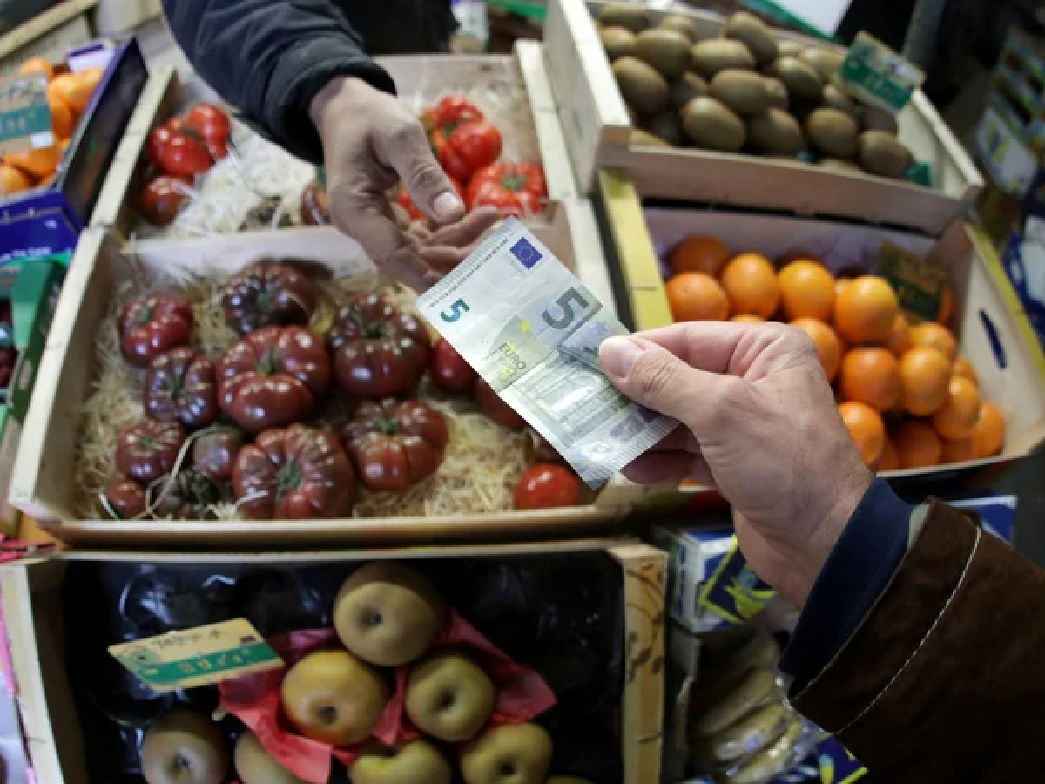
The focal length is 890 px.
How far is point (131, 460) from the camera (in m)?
0.708
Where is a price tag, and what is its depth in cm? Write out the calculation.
Position in the image: (197, 655)
Edge pixels: (114, 657), (274, 650)
Span in pixels = √((274 − 114)² + (657 − 650)²) = 160 px
Real span ≈ 10.7 cm
Depth = focal length × real span / span in pixels = 890 × 10.7 / 160 = 59.5 cm
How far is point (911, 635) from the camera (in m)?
0.388
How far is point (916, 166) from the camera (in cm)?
93.8
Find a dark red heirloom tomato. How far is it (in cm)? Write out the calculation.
Position in the image: (293, 476)
Edge pixels: (234, 476), (352, 474)
Span in pixels = √((352 − 234)² + (476 − 474)²) = 118 px
Real span ≈ 9.1 cm
Depth = focal length × real span / span in pixels = 890 × 9.1 / 118 = 68.6 cm
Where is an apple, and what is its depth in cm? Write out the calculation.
Position in the image: (387, 614)
Edge pixels: (335, 603), (441, 624)
Span in pixels = √((441 − 335)² + (624 − 603)²) = 108 px
Real span ≈ 7.2 cm
Depth = focal length × real span / span in pixels = 890 × 7.2 / 108 = 59.3 cm
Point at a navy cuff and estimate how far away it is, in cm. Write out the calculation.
Position in the image: (849, 582)
Edge pixels: (789, 692), (896, 495)
Span in pixels = √((896 − 789)² + (692 − 495)²) = 224 px
Real span ≈ 10.1 cm
Depth = focal length × real span / span in pixels = 890 × 10.1 / 224 = 40.1 cm
